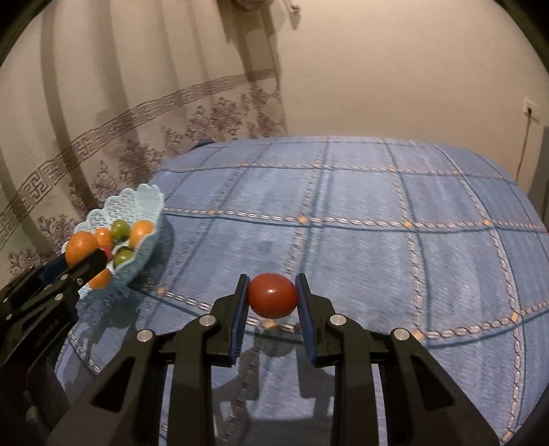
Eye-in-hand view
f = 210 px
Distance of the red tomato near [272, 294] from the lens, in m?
roughly 0.102 meters

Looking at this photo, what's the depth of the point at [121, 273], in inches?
roughly 6.6 inches

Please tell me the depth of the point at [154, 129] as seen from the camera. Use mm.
roughly 419 millimeters

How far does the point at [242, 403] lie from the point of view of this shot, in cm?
roughly 11.6 centimeters

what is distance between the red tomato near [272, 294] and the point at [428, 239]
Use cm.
roughly 19.3 centimeters

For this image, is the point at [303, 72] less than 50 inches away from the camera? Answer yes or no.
yes

